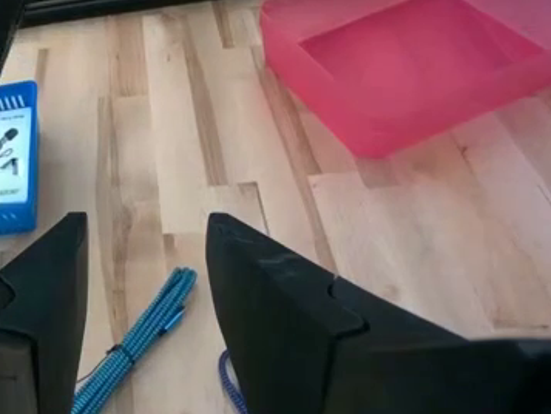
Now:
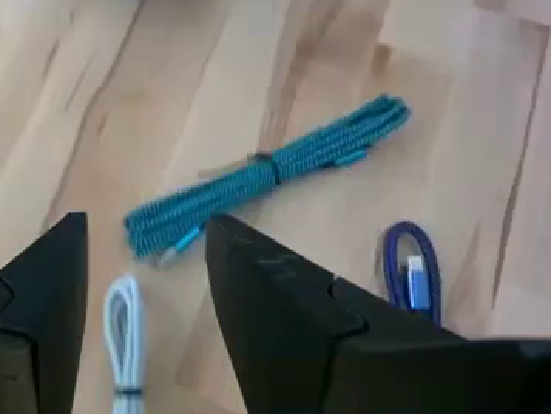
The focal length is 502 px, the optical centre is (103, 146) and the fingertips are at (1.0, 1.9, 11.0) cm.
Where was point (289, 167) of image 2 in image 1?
[135, 347]
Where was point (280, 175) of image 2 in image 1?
[131, 356]
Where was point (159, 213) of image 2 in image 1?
out of view
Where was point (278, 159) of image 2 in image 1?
[126, 344]
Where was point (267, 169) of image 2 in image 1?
[121, 355]
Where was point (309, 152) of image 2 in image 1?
[145, 329]
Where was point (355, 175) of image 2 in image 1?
[181, 334]
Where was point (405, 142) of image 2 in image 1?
[204, 293]
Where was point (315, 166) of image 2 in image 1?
[152, 337]
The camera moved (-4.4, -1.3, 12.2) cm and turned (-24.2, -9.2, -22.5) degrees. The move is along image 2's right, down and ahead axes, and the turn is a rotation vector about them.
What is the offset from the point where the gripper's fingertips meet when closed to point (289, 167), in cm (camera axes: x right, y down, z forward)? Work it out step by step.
Same point in image 1: (135, 347)
Lens distortion: small
Without the rotation = (135, 347) rotated by (24.2, 9.2, 22.5) degrees = (176, 143)
Shift in x = 176 - 289 = -113 px
Pixels from centre = 176 - 103 = 73 px
Depth = (focal length * move right - pixels from centre * move ahead) / shift = (502 * (-4.4) - 73 * 12.2) / (-113) = (-2208.8 - 890.6) / (-113) = -3099.4 / (-113) = 27.4 cm
Right of the camera = (x - centre x) * depth / focal length = (289 - 103) * 27.4 / 502 = 10.2 cm
Down from the camera = (y - centre y) * depth / focal length = (167 - 146) * 27.4 / 502 = 1.1 cm
Offset = (right, down, depth) - fingertips = (10.2, 1.1, 27.4) - (1.0, 1.9, 11.0) = (9.2, -0.8, 16.4) cm
Would closing now pinch that exact spot? no
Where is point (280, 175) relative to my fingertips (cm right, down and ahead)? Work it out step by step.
Same point in image 1: (131, 356)
Lens distortion: small
Without the rotation = (131, 356) rotated by (24.2, 9.2, 22.5) degrees = (169, 149)
Shift in x = 169 - 280 = -111 px
Pixels from centre = 169 - 103 = 66 px
Depth = (focal length * move right - pixels from centre * move ahead) / shift = (502 * (-4.4) - 66 * 12.2) / (-111) = (-2208.8 - 805.2) / (-111) = -3014 / (-111) = 27.2 cm
Right of the camera = (x - centre x) * depth / focal length = (280 - 103) * 27.2 / 502 = 9.6 cm
Down from the camera = (y - centre y) * depth / focal length = (175 - 146) * 27.2 / 502 = 1.6 cm
Offset = (right, down, depth) - fingertips = (9.6, 1.6, 27.2) - (1.0, 1.9, 11.0) = (8.6, -0.3, 16.2) cm
Would closing now pinch that exact spot? no
